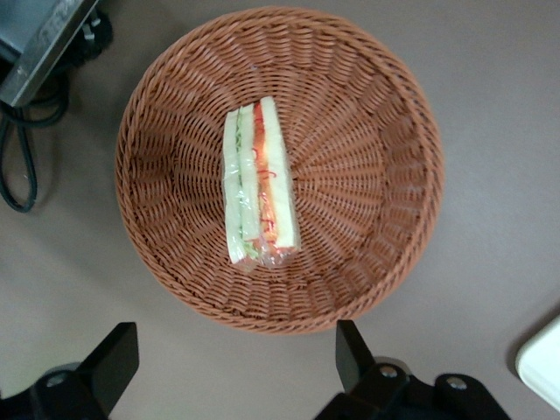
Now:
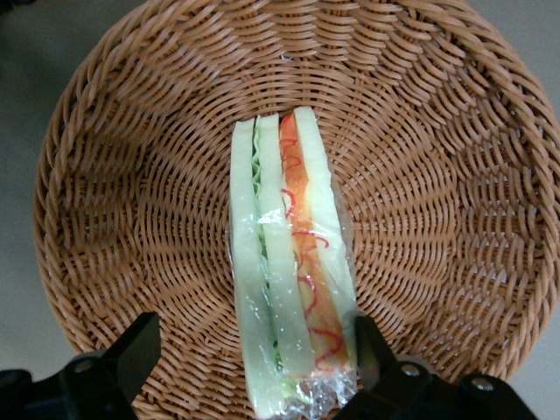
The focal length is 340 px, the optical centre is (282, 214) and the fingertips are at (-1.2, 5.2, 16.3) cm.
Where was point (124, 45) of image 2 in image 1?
[157, 76]
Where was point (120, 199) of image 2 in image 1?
[162, 172]
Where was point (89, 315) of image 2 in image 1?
[153, 245]
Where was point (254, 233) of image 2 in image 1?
[236, 174]
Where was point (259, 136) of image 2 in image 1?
[241, 119]
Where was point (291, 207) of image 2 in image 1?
[256, 157]
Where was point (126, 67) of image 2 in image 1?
[159, 89]
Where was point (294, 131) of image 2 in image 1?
[260, 113]
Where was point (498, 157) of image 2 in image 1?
[393, 110]
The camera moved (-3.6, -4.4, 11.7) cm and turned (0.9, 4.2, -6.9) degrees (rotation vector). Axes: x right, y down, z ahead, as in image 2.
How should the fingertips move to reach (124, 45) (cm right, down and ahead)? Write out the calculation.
In image 1: (157, 76)
Lens distortion: small
Corrected for the turn = (157, 76) rotated by (-0.9, -4.2, 6.9) degrees = (147, 63)
Shift in x = 147 − 124 = 23 px
Pixels from centre = 147 − 282 = -135 px
Depth = (focal length × move right − pixels from centre × move ahead) ÷ shift = (340 × (-3.6) − (-135) × 11.7) ÷ 23 = (-1224 − (-1579.5)) ÷ 23 = 355.5 ÷ 23 = 15.5 cm
Right of the camera = (x − centre x) × depth ÷ focal length = (124 − 282) × 15.5 ÷ 340 = -7.2 cm
Down from the camera = (y − centre y) × depth ÷ focal length = (45 − 214) × 15.5 ÷ 340 = -7.7 cm
Offset = (right, down, depth) − fingertips = (-7.2, -7.7, 15.5) − (-1.2, 5.2, 16.3) = (-6.0, -12.9, -0.8) cm
Between the fingers? no
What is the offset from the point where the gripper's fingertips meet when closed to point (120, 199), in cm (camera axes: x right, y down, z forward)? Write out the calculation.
In image 1: (162, 172)
Lens distortion: small
Corrected for the turn = (162, 172) rotated by (-0.9, -4.2, 6.9) degrees = (139, 160)
Shift in y = 160 − 199 = -39 px
Pixels from centre = 160 − 214 = -54 px
Depth = (focal length × move down − pixels from centre × move ahead) ÷ shift = (340 × (-4.4) − (-54) × 11.7) ÷ (-39) = (-1496 − (-631.8)) ÷ (-39) = -864.2 ÷ (-39) = 22.2 cm
Right of the camera = (x − centre x) × depth ÷ focal length = (120 − 282) × 22.2 ÷ 340 = -10.6 cm
Down from the camera = (y − centre y) × depth ÷ focal length = (199 − 214) × 22.2 ÷ 340 = -1.0 cm
Offset = (right, down, depth) − fingertips = (-10.6, -1.0, 22.2) − (-1.2, 5.2, 16.3) = (-9.4, -6.2, 5.9) cm
Between the fingers? no
